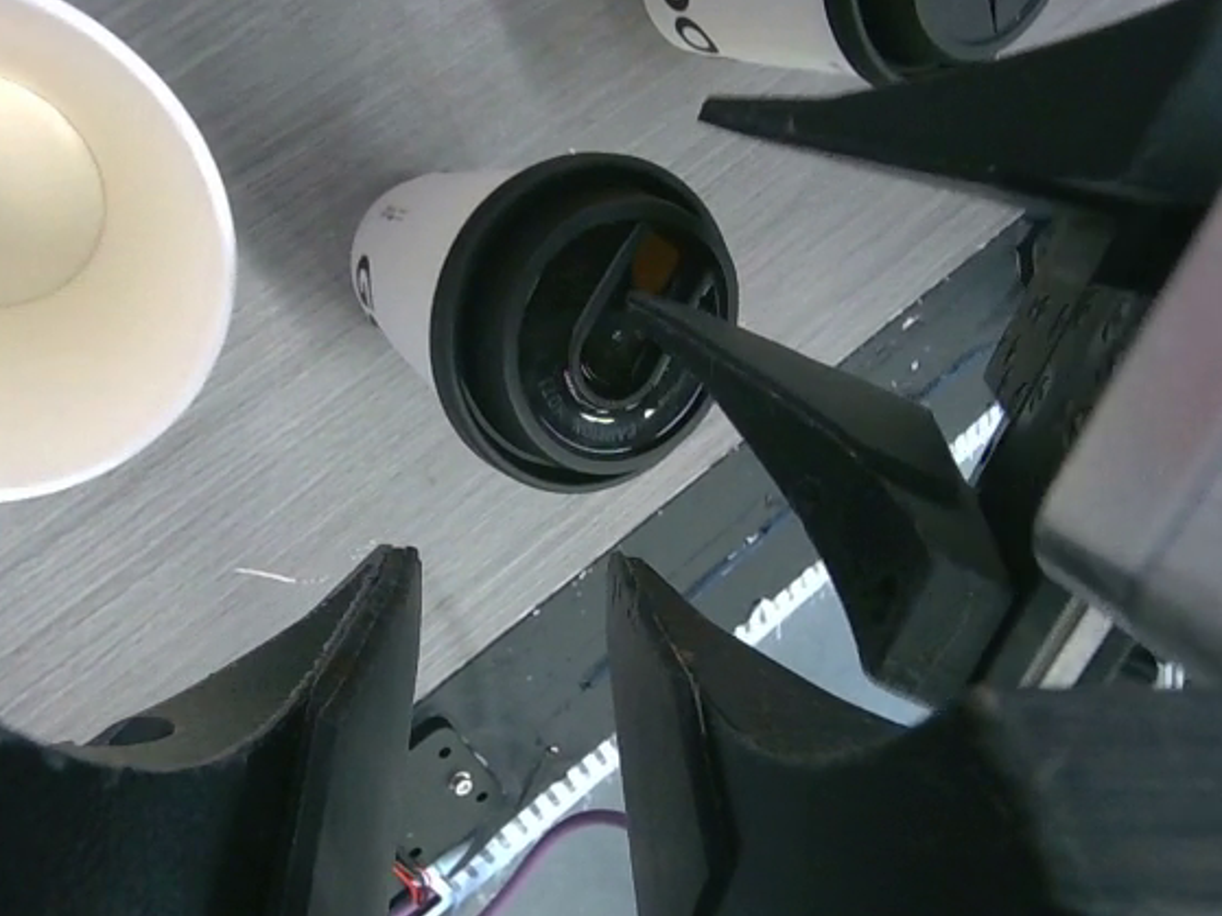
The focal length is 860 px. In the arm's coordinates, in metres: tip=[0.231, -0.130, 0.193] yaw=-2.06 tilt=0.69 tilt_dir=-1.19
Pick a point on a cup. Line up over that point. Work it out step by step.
Cup: pixel (33, 232)
Where the gripper would land: (266, 343)
Error right in the picture ≈ -0.065 m
Error up in the picture ≈ 0.043 m
Picture right, in the arm's axes = (cos(yaw), sin(yaw)) = (cos(-2.06), sin(-2.06)) = (-0.470, -0.883)
Picture up, in the arm's axes = (-sin(yaw), cos(yaw)) = (0.883, -0.470)
Move = error right × picture right + error up × picture up = -0.065 × (-0.470, -0.883) + 0.043 × (0.883, -0.470) = (0.069, 0.037) m
Goal = tip + move = (0.231, -0.130) + (0.069, 0.037) = (0.300, -0.093) m
Length of the move = √(0.069² + 0.037²) = 0.078 m
Lined up before moving (within 0.02 m)? 0.078 ≥ 0.02, so no
